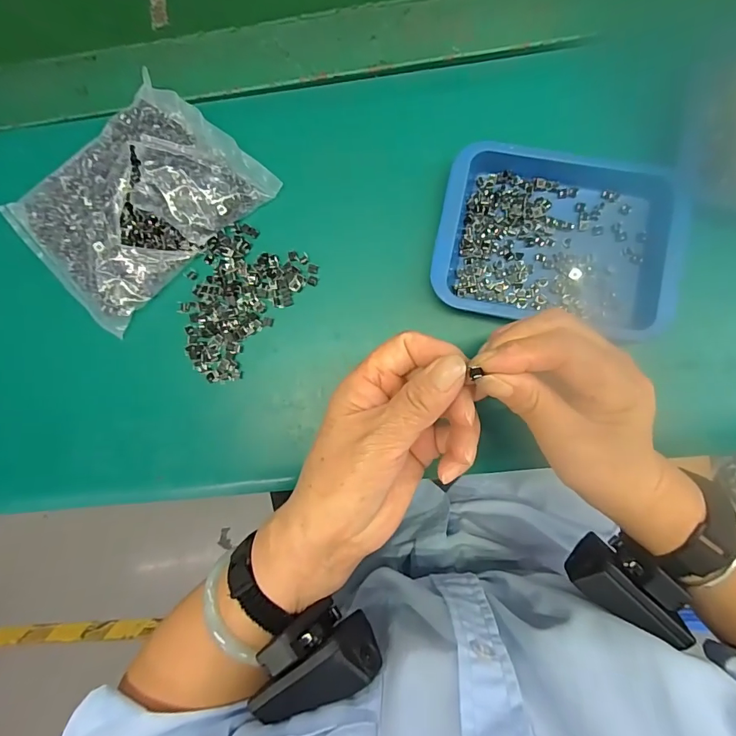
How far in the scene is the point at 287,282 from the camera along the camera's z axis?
32.3 centimetres

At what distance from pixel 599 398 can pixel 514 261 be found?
136 millimetres

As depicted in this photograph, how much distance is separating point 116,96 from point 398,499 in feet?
1.241

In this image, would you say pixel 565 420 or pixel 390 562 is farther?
pixel 390 562

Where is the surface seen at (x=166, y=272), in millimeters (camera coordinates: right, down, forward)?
(-150, -72, 332)

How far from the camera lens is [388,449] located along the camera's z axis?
203 millimetres

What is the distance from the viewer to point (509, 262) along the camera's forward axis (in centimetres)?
29.9

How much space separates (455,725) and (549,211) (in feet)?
0.976

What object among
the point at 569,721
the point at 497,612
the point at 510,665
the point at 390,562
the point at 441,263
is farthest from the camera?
the point at 390,562

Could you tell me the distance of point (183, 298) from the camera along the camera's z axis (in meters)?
0.332

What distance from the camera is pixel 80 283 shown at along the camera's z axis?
1.096ft

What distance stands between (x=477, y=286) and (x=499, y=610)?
204mm

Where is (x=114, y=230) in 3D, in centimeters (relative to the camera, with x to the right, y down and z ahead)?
(-18.2, -10.0, 32.0)

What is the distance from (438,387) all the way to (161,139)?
27.8 centimetres

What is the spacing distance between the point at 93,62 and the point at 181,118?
9.5cm

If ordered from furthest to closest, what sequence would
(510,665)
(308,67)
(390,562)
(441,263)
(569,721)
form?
(390,562), (308,67), (441,263), (510,665), (569,721)

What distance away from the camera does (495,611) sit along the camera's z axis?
255 mm

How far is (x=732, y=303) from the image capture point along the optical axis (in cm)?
29.5

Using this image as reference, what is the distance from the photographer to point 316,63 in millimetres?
326

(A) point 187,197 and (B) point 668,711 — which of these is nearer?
(B) point 668,711

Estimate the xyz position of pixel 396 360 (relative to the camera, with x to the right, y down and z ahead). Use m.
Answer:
(0.015, -0.004, 0.224)

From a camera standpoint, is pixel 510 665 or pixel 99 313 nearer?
pixel 510 665

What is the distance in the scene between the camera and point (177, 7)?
35.6 cm
